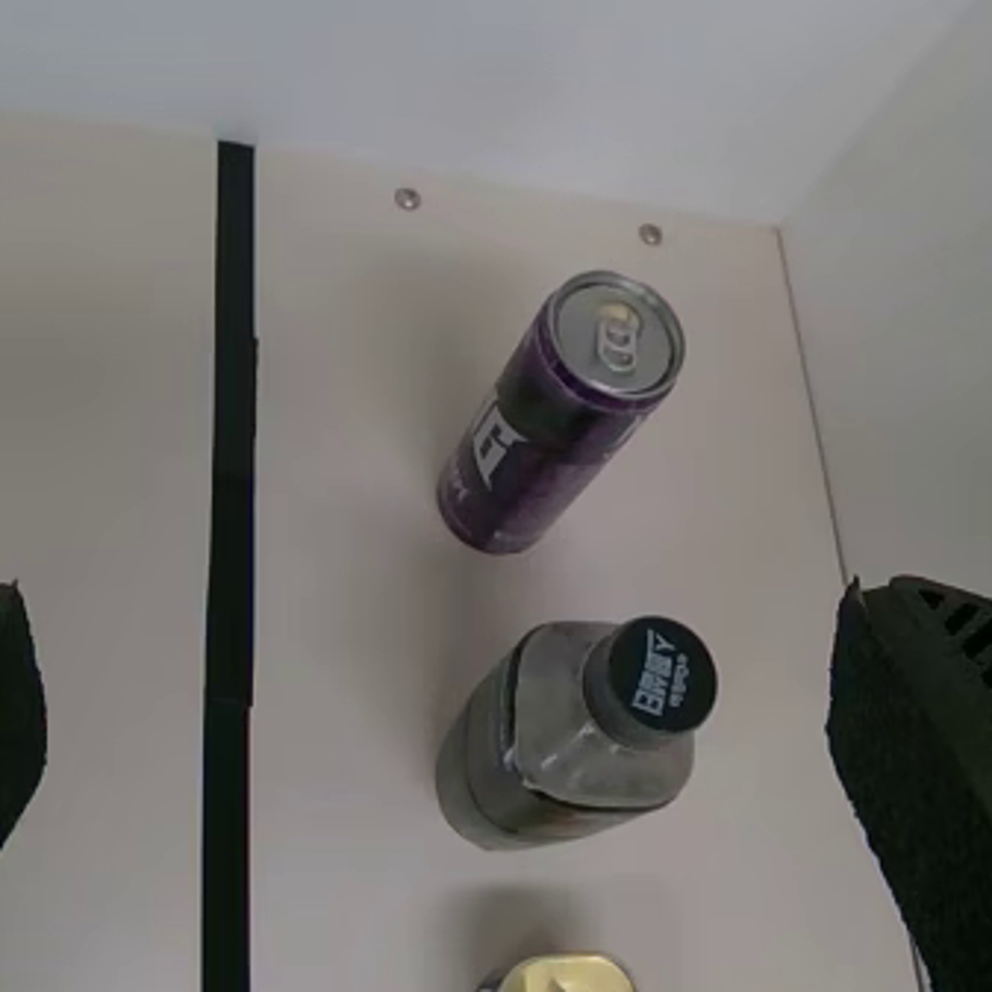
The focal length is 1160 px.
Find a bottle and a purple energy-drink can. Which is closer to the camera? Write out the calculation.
Bottle: pixel (572, 740), depth ≈ 37.8 cm
Purple energy-drink can: pixel (599, 357), depth ≈ 42.0 cm
Comparison: 37.8 < 42.0
Closer: bottle
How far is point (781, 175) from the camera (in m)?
0.65
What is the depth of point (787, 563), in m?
0.60
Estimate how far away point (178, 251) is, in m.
0.55
